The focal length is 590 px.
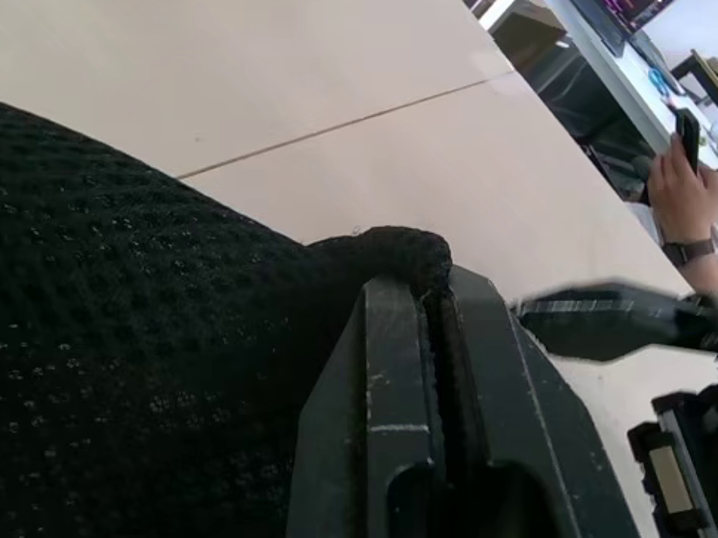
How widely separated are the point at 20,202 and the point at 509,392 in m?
0.083

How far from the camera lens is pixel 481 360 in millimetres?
68

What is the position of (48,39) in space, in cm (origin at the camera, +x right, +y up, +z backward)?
(-13.0, 9.6, -23.8)

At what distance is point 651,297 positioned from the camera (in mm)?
175

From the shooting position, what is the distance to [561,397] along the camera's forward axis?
6.6 cm

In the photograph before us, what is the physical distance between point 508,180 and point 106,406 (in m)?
0.401

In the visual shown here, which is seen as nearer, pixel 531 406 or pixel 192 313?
pixel 531 406

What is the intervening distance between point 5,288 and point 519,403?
79 millimetres

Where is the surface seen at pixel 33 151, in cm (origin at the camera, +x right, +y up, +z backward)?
(-5.9, 2.1, -10.4)

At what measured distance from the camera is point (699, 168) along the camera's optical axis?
2.673 feet

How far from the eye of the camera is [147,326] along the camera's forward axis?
93mm

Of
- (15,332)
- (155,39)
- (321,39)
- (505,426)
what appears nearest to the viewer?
(505,426)

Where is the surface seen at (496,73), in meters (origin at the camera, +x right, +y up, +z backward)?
(0.138, 0.197, -0.574)

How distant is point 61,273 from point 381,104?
1.048 feet

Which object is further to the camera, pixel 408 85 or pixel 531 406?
pixel 408 85

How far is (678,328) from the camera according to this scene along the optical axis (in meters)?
0.178

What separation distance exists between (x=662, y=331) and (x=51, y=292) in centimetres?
16.7

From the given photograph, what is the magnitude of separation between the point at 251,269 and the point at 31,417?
0.042m

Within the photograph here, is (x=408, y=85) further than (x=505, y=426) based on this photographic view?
Yes

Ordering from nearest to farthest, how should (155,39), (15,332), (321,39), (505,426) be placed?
1. (505,426)
2. (15,332)
3. (155,39)
4. (321,39)

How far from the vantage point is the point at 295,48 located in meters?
0.354

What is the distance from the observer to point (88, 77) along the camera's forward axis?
0.241 meters

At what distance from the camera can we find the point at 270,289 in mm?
103
